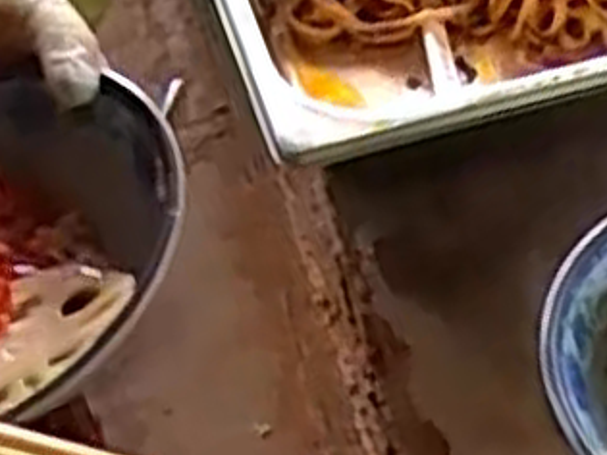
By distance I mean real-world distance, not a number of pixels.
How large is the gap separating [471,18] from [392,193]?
0.327 feet

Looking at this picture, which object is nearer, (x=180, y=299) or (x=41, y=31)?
(x=41, y=31)

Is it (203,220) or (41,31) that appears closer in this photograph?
(41,31)

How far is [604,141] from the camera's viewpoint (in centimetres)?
61.9

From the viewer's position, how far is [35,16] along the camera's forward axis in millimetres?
516

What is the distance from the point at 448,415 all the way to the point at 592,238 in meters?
0.089

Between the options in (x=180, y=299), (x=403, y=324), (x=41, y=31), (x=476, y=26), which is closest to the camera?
(x=41, y=31)

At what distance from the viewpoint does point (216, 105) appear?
1.877 meters

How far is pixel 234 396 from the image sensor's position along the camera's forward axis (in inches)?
62.79

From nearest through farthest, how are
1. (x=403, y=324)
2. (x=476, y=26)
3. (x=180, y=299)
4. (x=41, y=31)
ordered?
1. (x=41, y=31)
2. (x=403, y=324)
3. (x=476, y=26)
4. (x=180, y=299)

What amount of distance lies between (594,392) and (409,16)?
0.774 feet

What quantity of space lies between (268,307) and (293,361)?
0.282 ft

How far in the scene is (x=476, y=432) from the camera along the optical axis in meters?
0.530

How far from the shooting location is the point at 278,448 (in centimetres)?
154.5

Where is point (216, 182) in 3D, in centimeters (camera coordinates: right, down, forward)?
(-10.9, -5.7, 176.4)

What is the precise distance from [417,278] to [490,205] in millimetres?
54

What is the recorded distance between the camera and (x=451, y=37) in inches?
26.16

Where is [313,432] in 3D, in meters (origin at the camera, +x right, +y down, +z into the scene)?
(0.011, 0.228, 1.552)

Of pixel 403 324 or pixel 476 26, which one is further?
pixel 476 26

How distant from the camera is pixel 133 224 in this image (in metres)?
0.515

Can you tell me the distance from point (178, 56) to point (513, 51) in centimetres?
139.3

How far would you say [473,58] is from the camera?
660 millimetres

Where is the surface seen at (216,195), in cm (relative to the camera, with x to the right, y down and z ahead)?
(-10.7, -4.0, 174.3)
